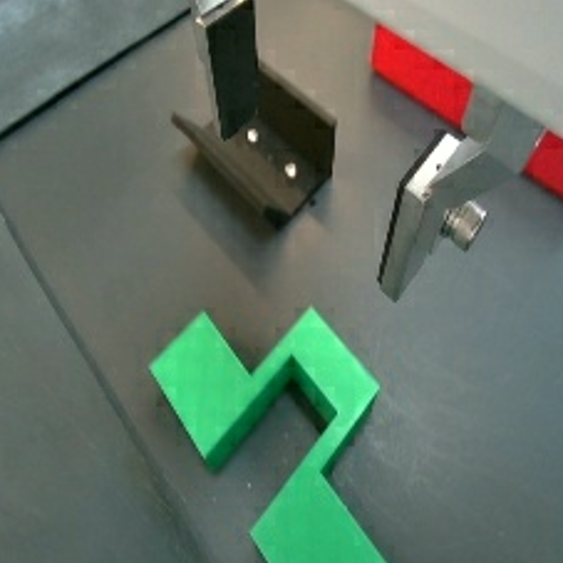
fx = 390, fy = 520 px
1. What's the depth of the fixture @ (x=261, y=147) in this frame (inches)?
14.5 in or so.
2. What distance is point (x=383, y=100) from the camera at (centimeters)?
It's roughly 39.8 cm from the lens.
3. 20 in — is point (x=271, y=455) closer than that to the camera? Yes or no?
yes
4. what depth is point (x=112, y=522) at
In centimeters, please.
I'd estimate 21.6 cm.
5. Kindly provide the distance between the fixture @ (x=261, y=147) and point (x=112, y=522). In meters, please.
Roughly 0.258 m in a straight line.
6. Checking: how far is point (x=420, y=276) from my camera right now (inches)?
Its depth is about 12.2 in.
